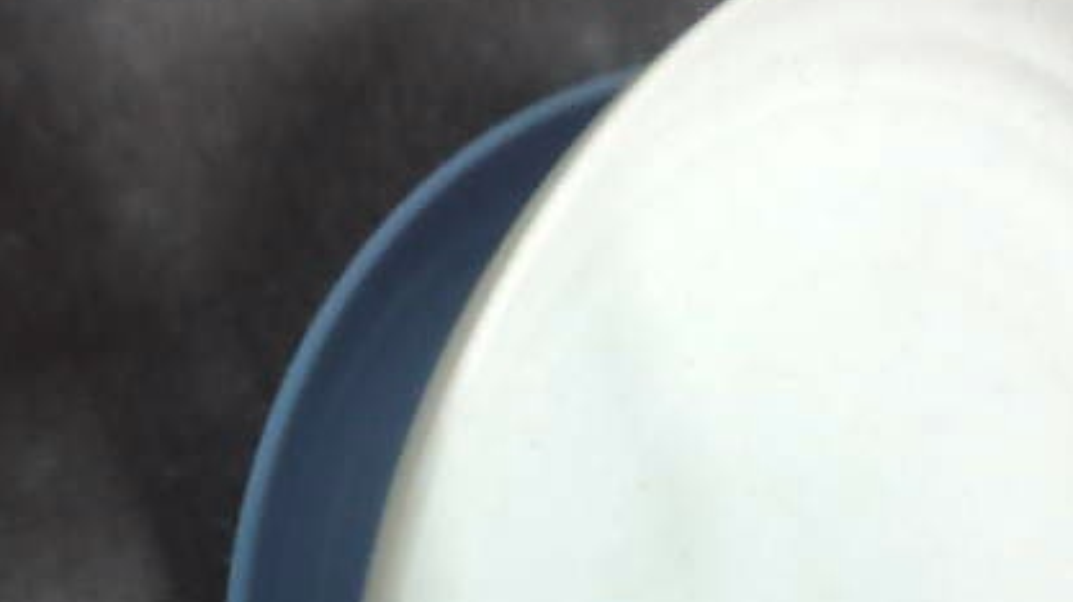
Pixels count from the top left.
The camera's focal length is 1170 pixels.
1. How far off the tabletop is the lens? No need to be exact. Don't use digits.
One hundred eighty-five millimetres.
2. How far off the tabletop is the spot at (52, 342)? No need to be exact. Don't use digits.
Zero millimetres.
